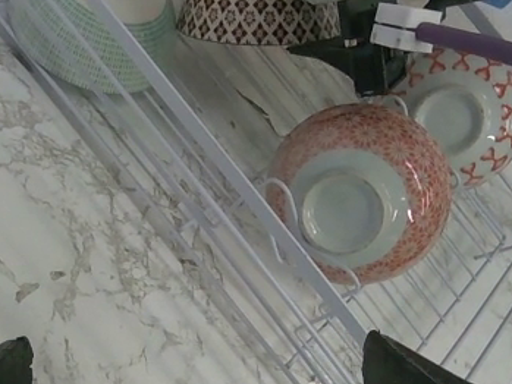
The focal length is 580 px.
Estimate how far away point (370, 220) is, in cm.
31.5
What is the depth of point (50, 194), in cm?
35.4
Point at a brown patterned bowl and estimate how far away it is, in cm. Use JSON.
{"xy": [364, 204], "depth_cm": 31.4}
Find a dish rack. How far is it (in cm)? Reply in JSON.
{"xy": [169, 166], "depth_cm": 40.1}
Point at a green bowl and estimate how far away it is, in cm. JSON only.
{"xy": [49, 41], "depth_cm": 34.9}
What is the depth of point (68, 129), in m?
0.376
